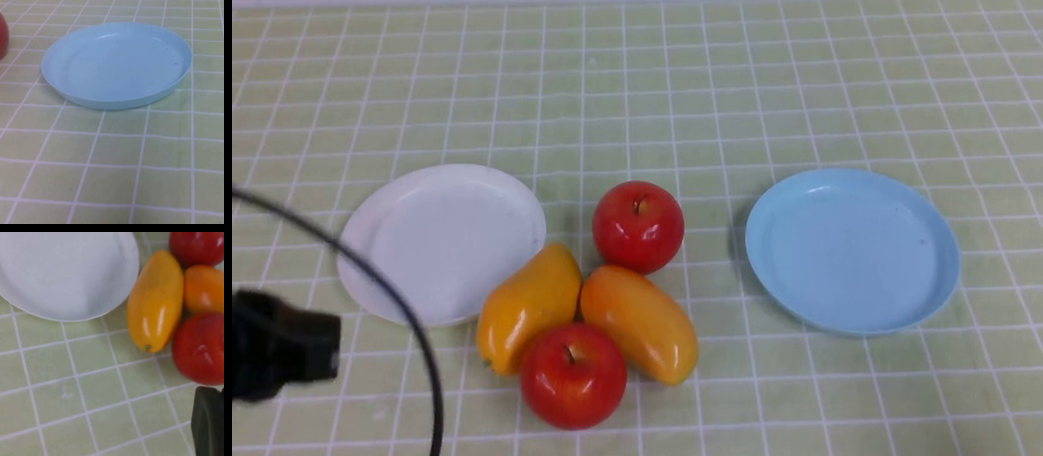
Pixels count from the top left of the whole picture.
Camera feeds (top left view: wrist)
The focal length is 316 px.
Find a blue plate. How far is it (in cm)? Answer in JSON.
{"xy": [116, 64], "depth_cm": 43.1}
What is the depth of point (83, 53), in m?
0.455
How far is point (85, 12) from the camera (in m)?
0.572
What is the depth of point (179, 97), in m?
0.379
